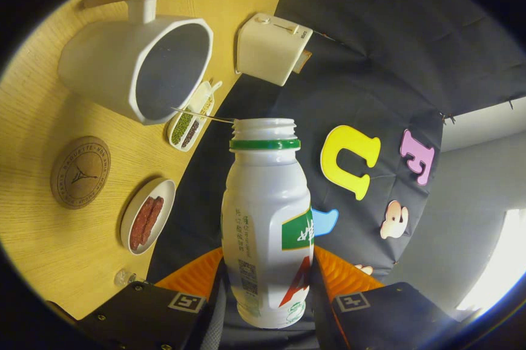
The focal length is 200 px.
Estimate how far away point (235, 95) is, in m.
0.779
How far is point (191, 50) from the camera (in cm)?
11.8
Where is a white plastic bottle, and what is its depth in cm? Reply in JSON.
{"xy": [266, 202], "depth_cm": 9.1}
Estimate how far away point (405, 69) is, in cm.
83.3
